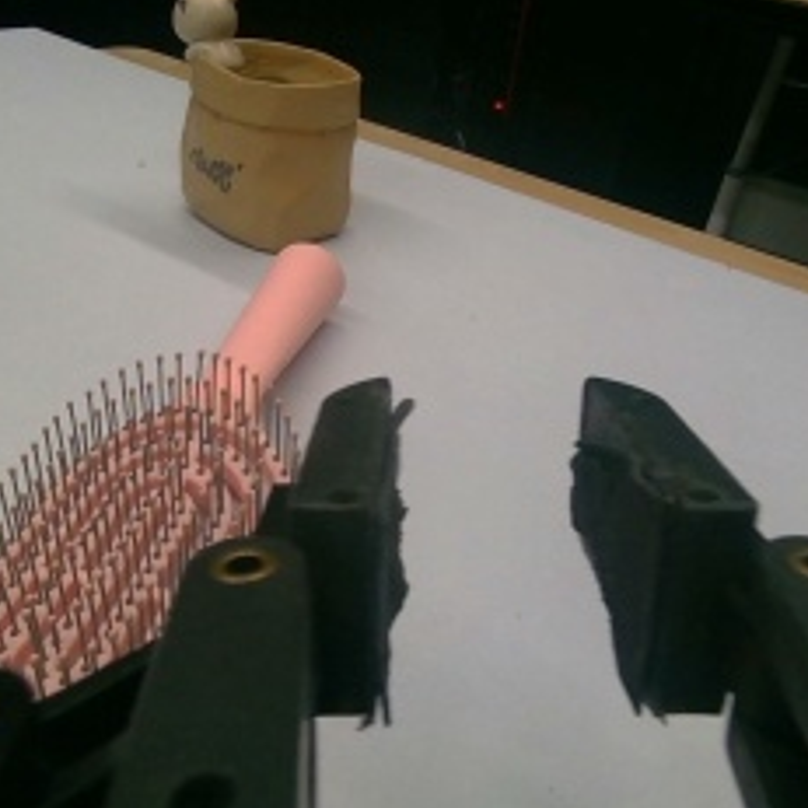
In an unaltered print of this photo, which half, left or right, should you tell a friend to check for the pink plastic hairbrush?
left
If the camera had to face away from the small tan pouch-like holder seen at (278, 106), which way would it rotate, left or right?
right
Splitting the image down the middle and listing items per half, on which half's list, left or right, does the small tan pouch-like holder seen at (278, 106) appear?
left
Starting from the middle of the photo, should the arm slide left or right to touch the pink plastic hairbrush?
left
